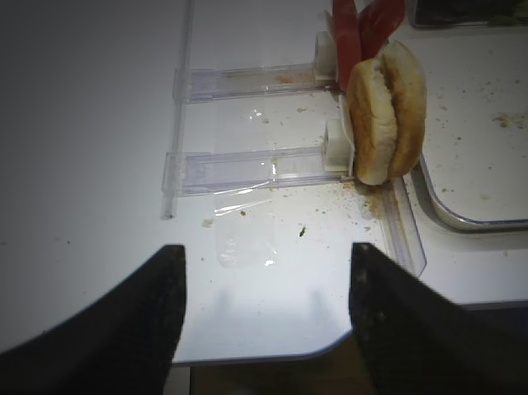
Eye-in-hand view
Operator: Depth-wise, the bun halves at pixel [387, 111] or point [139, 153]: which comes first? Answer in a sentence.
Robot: It's the bun halves at pixel [387, 111].
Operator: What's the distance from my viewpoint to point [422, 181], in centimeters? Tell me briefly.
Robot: Maybe 31.6 centimeters.
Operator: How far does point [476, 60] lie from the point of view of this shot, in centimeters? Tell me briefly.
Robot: Maybe 37.9 centimeters.
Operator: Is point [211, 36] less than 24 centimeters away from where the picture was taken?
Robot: No.
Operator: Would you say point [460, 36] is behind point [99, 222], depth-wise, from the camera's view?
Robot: Yes.
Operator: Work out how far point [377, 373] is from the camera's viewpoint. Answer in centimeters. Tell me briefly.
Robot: Depth: 9.6 centimeters.
